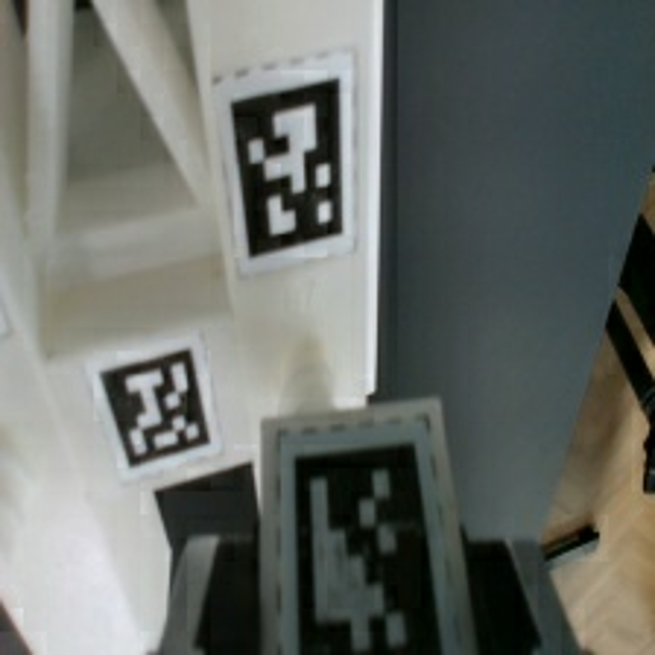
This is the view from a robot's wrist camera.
Which is closer: the spot at pixel [19, 621], the spot at pixel [273, 241]?
The spot at pixel [273, 241].
What's the distance to the spot at pixel [115, 416] from the camera position?
105 mm.
Which of the spot at pixel [504, 267] and the spot at pixel [466, 504] is the camera farther from?
The spot at pixel [466, 504].
At what distance from the camera does the spot at pixel [135, 369] appear?
101 mm.
I want to know how far the spot at pixel [135, 369] is from the spot at pixel [115, 416].
10 mm.
Check whether the distance from the camera to the spot at pixel [68, 279] exceeds 70 mm.
Yes.
How much distance lies between the spot at pixel [19, 621] and the spot at pixel [68, 279], point to point?
69 mm.
